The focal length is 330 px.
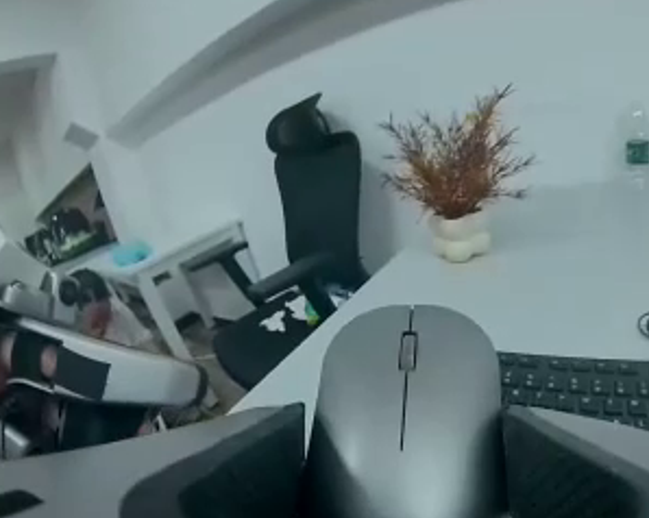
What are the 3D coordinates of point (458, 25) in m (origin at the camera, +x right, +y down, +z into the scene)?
(0.340, -0.656, 0.741)

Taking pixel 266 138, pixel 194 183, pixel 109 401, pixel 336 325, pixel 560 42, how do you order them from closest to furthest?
pixel 109 401 → pixel 336 325 → pixel 560 42 → pixel 266 138 → pixel 194 183

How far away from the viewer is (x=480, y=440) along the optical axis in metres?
0.08

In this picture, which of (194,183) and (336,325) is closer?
(336,325)

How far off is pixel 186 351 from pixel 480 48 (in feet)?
5.34

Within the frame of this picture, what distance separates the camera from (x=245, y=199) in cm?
158.7

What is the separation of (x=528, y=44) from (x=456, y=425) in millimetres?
964

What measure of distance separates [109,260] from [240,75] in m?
1.17

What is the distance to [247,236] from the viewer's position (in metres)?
1.70

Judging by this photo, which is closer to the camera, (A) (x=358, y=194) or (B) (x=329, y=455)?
(B) (x=329, y=455)

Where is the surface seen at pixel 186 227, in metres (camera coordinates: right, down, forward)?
(-0.857, -0.190, 2.035)

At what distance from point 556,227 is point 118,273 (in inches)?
62.44

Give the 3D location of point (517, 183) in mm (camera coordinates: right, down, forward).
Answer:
(549, -222, 829)

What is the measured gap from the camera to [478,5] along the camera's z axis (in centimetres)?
68.6

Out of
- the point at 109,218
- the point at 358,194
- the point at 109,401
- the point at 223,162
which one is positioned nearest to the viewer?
the point at 109,401

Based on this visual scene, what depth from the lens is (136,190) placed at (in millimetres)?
2191

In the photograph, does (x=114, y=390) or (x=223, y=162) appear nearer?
(x=114, y=390)

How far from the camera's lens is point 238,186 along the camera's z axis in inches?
62.19

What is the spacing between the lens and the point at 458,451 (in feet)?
0.26

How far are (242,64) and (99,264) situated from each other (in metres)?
1.27

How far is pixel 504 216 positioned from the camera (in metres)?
0.68

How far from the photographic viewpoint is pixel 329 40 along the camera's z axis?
39.16 inches

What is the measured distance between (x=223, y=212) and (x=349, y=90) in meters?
0.98
